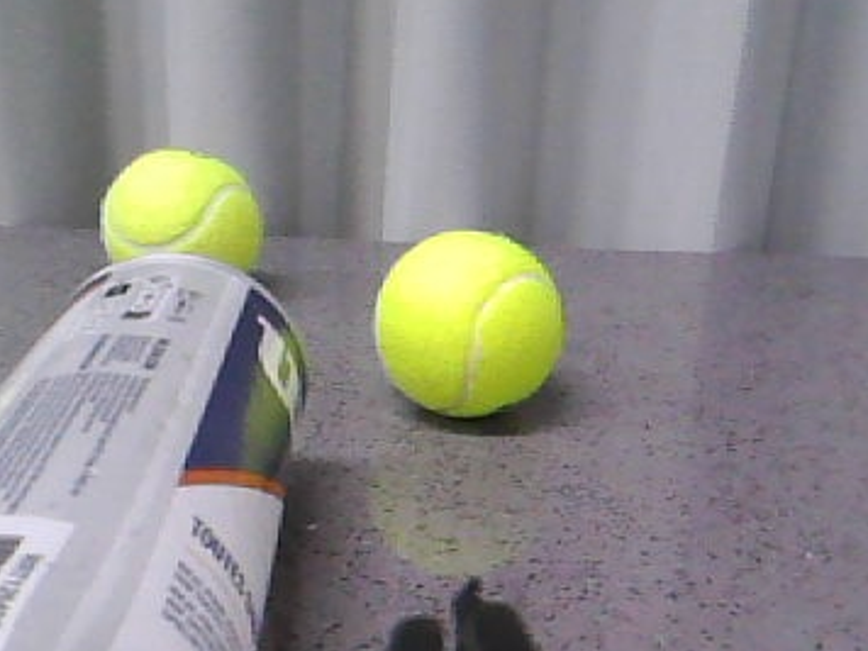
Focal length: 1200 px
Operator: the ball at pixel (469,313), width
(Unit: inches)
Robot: 2.6 inches.
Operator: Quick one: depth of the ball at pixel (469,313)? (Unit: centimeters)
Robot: 40.1 centimeters.
